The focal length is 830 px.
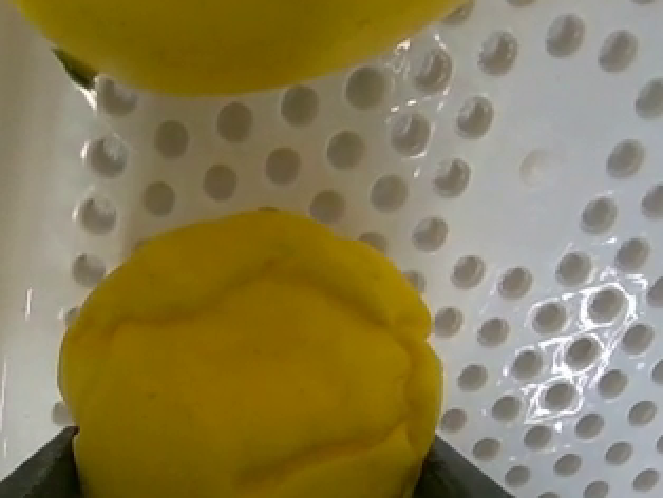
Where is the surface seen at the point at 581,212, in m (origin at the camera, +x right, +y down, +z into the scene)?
(0.049, -0.007, 0.169)

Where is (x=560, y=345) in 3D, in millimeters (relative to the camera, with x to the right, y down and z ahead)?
(49, 21, 181)

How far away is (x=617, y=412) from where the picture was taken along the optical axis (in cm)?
19.0

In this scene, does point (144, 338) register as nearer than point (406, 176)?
Yes

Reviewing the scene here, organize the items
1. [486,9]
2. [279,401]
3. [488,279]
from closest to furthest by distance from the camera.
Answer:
[279,401] < [486,9] < [488,279]

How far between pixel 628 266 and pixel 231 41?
106mm

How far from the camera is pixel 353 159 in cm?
16.0

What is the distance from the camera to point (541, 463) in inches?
7.63

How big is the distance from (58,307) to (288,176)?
54mm

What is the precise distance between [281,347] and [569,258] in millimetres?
78

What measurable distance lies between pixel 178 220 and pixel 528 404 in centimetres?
8.9

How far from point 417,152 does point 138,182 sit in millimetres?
53

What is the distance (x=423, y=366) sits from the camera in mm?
126

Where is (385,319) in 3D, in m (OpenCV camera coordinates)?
(0.008, 0.011, 0.125)

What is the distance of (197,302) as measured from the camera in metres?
0.123

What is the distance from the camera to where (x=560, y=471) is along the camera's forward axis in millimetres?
195

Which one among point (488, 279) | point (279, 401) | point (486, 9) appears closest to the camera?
point (279, 401)

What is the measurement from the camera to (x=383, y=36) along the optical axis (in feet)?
0.360

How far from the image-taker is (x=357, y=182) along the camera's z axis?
161 millimetres

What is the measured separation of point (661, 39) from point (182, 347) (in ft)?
0.339

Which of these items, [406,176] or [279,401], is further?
[406,176]

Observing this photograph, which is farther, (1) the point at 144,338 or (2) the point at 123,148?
(2) the point at 123,148

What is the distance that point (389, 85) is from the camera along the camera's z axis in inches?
6.09
